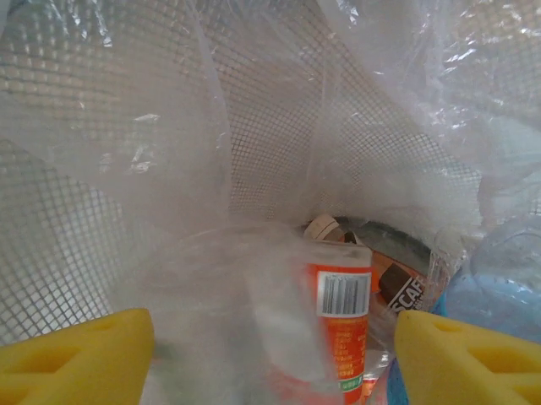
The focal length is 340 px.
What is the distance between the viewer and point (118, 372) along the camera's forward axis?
0.247 ft

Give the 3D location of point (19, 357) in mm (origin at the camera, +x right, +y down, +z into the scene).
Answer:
(-50, 31, 66)

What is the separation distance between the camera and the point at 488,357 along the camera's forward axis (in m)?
0.071

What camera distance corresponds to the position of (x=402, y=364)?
89 millimetres

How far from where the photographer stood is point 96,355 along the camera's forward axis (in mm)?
67

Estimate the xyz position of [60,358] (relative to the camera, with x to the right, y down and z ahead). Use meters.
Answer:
(-0.045, 0.033, 0.072)

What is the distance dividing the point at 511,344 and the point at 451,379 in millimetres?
16

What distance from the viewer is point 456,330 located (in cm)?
7.8

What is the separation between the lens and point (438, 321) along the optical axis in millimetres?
82

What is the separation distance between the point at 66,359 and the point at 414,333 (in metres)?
0.081

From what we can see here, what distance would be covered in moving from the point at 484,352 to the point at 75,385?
0.081 metres

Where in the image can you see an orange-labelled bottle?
[343,330]

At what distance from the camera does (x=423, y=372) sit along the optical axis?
79 mm

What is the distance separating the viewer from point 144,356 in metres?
0.091
